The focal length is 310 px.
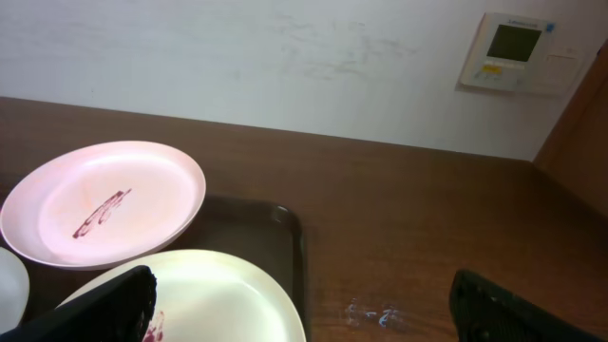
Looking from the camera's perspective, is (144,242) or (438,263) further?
(438,263)

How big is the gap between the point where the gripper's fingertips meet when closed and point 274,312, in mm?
183

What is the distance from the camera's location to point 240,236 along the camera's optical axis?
0.345m

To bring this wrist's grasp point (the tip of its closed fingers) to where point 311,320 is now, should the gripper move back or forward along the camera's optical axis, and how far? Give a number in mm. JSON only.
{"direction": "forward", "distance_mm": 174}

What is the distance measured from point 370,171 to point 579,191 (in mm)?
413

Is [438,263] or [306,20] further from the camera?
[306,20]

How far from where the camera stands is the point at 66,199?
0.332m

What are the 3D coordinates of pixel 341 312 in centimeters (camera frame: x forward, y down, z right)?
(28.2, 13.1, 3.7)

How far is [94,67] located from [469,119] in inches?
28.76

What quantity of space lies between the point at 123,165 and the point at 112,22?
0.299 metres

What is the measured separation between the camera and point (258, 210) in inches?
15.08

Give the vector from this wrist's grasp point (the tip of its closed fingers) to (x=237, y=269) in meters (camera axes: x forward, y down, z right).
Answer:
(0.185, 0.056, -0.057)

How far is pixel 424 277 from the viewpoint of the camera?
334 mm

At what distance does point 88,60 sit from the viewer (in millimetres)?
546

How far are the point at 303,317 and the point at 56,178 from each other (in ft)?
1.013

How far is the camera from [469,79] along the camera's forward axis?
0.585 meters

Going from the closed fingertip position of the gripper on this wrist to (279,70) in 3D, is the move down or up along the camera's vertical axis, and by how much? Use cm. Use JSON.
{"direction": "up", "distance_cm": 21.8}

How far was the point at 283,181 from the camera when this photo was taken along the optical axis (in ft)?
1.516

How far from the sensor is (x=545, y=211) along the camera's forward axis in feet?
1.644

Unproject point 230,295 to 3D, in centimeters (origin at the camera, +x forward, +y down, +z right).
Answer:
(27.0, 11.1, -6.2)

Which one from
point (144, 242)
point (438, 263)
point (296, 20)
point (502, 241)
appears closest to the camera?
point (144, 242)

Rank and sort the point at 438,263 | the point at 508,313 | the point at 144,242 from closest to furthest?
1. the point at 508,313
2. the point at 144,242
3. the point at 438,263

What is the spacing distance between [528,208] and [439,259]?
256 mm

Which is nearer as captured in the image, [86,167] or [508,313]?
[508,313]

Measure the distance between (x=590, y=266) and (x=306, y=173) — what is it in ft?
1.299

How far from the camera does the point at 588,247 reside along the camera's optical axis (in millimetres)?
430

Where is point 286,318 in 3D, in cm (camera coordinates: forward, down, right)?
(24.8, 12.1, -1.2)
